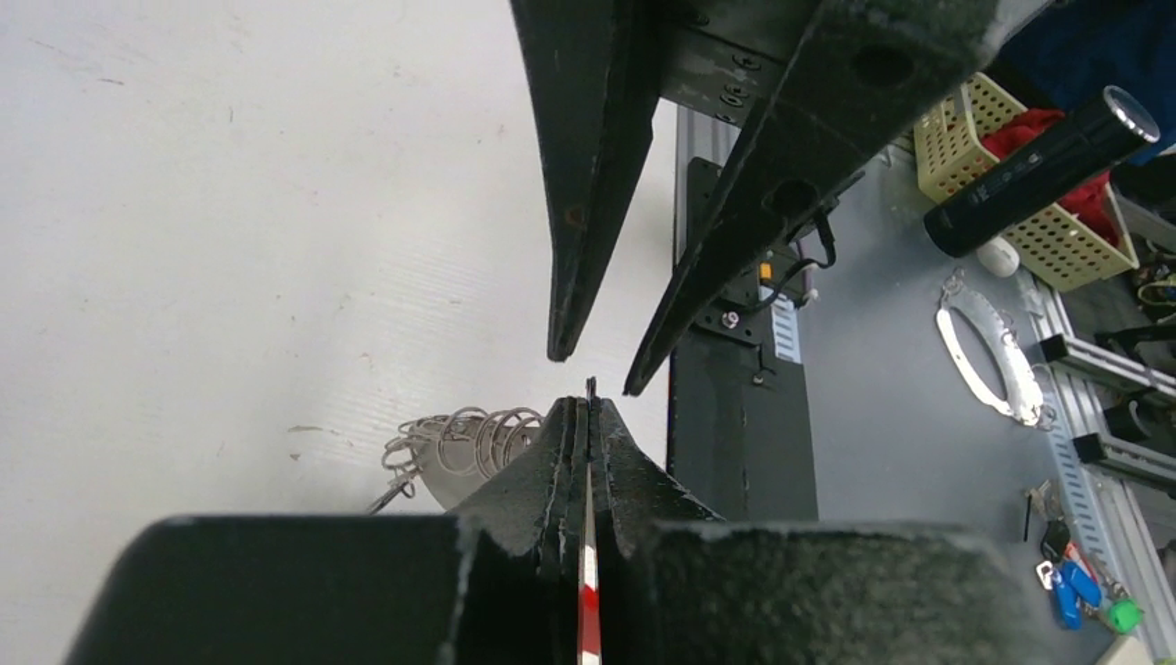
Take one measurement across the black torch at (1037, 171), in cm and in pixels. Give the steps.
Real size: about 6.6 cm
Opposite edges: (1023, 147), (1055, 200)
Size in the image = sqrt((1055 - 1023)^2 + (200 - 147)^2) = 62 px
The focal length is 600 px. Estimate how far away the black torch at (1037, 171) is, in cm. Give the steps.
Depth = focal length * real size / size in the image = 600 * 6.6 / 62 = 63.9 cm
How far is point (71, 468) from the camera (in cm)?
29.0
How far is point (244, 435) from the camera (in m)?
0.328
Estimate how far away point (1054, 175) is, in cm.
62.1
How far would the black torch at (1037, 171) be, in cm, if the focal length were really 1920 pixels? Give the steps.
Depth = focal length * real size / size in the image = 1920 * 6.6 / 62 = 204.4 cm
